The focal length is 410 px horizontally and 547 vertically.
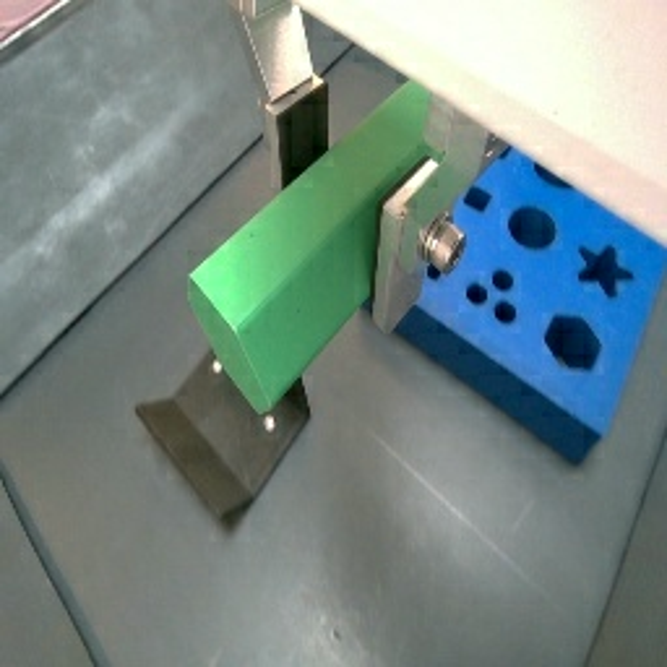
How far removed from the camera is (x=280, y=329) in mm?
111

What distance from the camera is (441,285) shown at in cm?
36.9

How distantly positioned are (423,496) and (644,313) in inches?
8.54

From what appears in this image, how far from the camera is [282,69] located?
0.122 m

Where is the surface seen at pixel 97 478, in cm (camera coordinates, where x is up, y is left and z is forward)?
(-10.3, 21.7, 38.3)

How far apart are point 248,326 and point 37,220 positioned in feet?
1.529

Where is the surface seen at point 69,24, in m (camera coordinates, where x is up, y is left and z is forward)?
(0.268, 0.297, 0.466)

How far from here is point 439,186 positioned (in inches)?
4.10

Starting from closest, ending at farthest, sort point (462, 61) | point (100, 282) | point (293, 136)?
point (462, 61)
point (293, 136)
point (100, 282)

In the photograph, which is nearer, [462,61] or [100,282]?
[462,61]

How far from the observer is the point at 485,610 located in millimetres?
303

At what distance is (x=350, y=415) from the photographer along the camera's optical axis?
1.250 feet

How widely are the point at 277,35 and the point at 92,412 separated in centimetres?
39.3

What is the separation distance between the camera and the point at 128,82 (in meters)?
0.490

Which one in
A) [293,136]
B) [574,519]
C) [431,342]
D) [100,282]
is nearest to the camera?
[293,136]

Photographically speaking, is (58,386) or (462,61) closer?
(462,61)

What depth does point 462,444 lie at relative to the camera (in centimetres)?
35.8

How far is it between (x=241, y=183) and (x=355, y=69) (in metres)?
0.231

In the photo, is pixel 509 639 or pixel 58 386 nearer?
pixel 509 639

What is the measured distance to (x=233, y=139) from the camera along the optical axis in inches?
21.45

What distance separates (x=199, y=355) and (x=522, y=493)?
0.321m

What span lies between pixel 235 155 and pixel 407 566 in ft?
1.421

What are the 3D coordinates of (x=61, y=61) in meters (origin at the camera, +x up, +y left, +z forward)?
(0.234, 0.303, 0.461)
